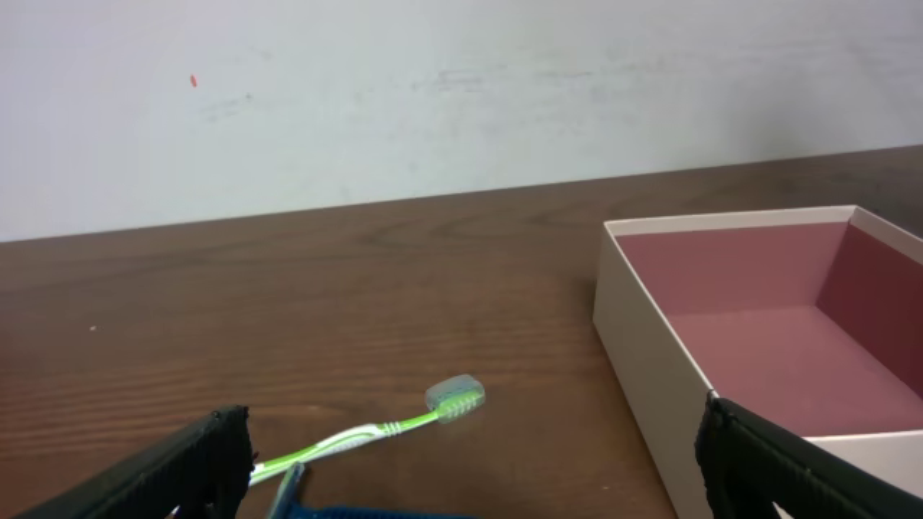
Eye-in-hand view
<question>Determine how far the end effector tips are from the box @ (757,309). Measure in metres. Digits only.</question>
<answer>0.384</answer>
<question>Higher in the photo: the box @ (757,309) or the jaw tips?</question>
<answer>the box @ (757,309)</answer>
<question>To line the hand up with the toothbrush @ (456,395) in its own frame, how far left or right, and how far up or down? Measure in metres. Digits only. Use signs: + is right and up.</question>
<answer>-0.006, -0.147</answer>
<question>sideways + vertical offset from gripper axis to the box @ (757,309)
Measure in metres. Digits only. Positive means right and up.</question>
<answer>0.245, -0.136</answer>
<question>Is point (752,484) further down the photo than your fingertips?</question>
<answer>yes</answer>
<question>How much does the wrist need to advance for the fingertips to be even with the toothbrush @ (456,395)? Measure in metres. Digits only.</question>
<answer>0.172</answer>
